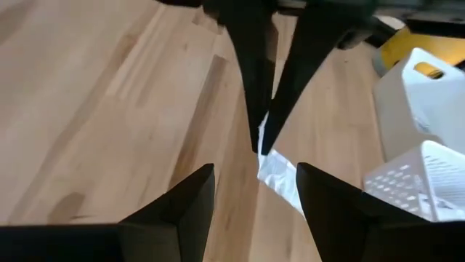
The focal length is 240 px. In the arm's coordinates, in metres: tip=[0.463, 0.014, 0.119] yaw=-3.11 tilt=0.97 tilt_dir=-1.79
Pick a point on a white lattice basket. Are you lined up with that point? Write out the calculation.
White lattice basket: pixel (418, 180)
Going straight down, the gripper lands at: (200, 223)
Offset right in the image ~ 0.192 m
Offset up in the image ~ 0.039 m
Image right, in the arm's axes = (cos(yaw), sin(yaw)) = (cos(-3.11), sin(-3.11)) = (-1.000, -0.032)
Image up, in the arm's axes = (-sin(yaw), cos(yaw)) = (0.032, -1.000)
Move = offset right * image right + offset up * image up = 0.192 * (-1.000, -0.032) + 0.039 * (0.032, -1.000) = (-0.191, -0.045) m
Goal = tip + move = (0.463, 0.014) + (-0.191, -0.045) = (0.272, -0.031) m
Length of the move = sqrt((-0.191)**2 + (-0.045)**2) = 0.196 m
Lined up (within 0.02 m)? 0.196 >= 0.02, so no
